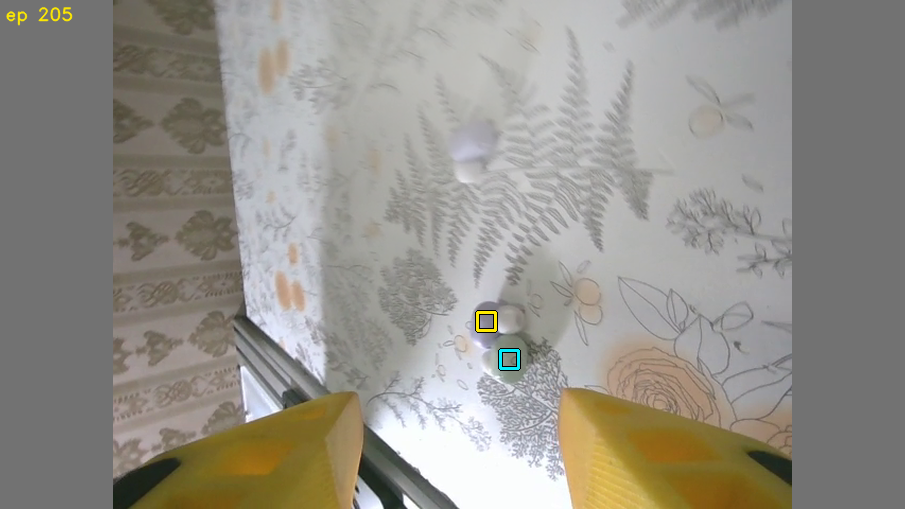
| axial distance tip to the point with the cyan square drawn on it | 68 mm |
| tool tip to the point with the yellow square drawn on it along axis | 79 mm |
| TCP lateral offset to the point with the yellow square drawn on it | right: 13 mm |
